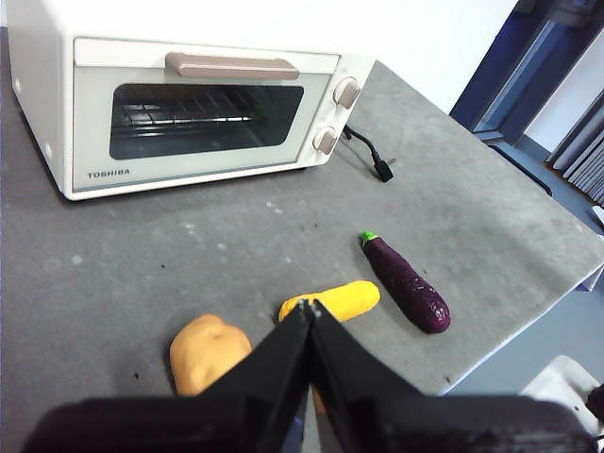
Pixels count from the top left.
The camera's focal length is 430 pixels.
<question>Any idea how wide the dark purple eggplant-like vegetable at (416, 297) is?</question>
<answer>4.1 centimetres.</answer>
<question>Length of the dark purple eggplant-like vegetable at (416, 297)?</question>
<answer>16.2 centimetres.</answer>
